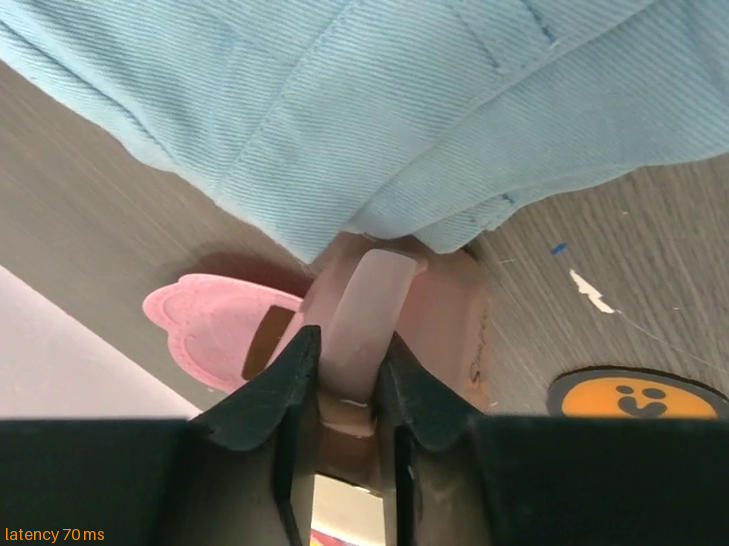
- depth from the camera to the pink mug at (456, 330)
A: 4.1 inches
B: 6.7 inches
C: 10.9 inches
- B: 6.7 inches
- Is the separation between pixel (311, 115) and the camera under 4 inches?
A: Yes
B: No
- B: No
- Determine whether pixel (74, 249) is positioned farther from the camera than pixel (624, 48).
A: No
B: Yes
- B: Yes
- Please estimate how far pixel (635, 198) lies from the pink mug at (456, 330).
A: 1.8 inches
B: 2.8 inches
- B: 2.8 inches
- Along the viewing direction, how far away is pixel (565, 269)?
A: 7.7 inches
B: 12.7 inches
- A: 7.7 inches
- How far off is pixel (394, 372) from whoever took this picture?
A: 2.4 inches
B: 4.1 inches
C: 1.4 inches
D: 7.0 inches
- B: 4.1 inches
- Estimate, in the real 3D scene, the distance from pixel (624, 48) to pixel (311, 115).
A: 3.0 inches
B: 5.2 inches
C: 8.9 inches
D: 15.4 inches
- A: 3.0 inches
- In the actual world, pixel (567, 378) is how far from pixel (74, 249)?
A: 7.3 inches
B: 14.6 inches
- B: 14.6 inches
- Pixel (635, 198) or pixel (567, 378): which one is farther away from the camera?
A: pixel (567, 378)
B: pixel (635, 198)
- A: pixel (567, 378)
